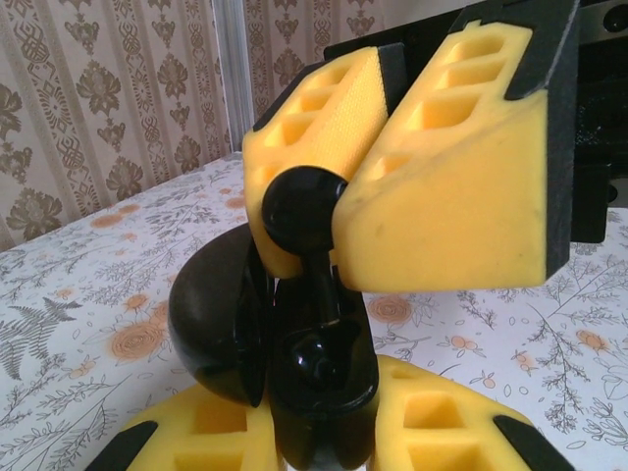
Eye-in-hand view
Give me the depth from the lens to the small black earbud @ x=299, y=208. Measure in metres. 0.062 metres.
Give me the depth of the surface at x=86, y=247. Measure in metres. 0.459 metres.
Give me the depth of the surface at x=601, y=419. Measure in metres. 0.246 metres.
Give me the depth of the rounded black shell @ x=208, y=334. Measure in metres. 0.060 metres.
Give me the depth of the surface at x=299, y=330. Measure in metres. 0.075 metres.
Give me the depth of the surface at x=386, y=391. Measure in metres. 0.070 metres.
